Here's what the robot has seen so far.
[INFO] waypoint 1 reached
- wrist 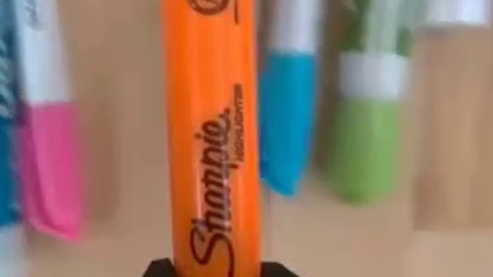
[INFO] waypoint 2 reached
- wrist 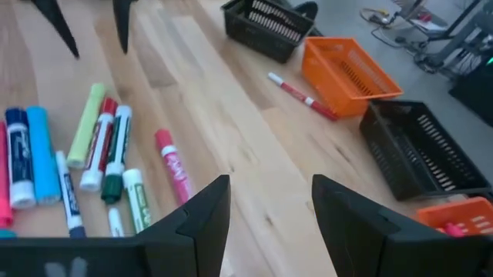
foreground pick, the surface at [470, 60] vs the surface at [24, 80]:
the surface at [24, 80]
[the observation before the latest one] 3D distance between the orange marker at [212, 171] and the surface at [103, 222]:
6.5 cm
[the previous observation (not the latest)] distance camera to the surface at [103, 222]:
14.7 cm
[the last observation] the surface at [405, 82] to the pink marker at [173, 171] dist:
257.5 cm
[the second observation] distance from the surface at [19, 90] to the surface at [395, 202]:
49.8 cm
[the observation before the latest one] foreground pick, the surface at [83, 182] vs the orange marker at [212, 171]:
the orange marker at [212, 171]
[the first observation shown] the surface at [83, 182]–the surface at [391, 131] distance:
8.4 cm
